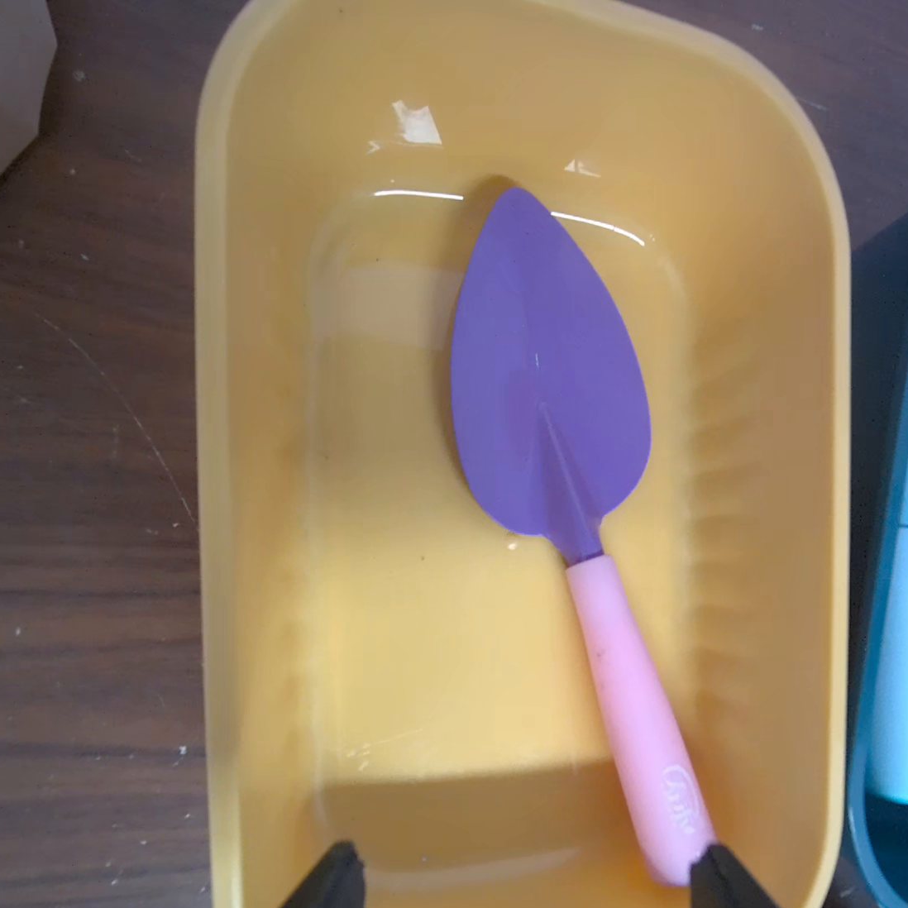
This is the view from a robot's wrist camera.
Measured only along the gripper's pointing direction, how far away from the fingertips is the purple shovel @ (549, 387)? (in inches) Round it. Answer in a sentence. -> For the fingertips to be even with the purple shovel @ (549, 387), the arm must advance 5 in.
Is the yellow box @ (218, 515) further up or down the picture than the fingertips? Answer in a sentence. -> In the picture, the yellow box @ (218, 515) appears further up.
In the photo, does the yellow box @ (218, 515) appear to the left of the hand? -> yes
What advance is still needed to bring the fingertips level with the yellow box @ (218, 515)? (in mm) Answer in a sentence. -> The remaining forward travel before the fingers are even with the yellow box @ (218, 515) is 41 mm.
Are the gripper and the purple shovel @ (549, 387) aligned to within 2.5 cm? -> no
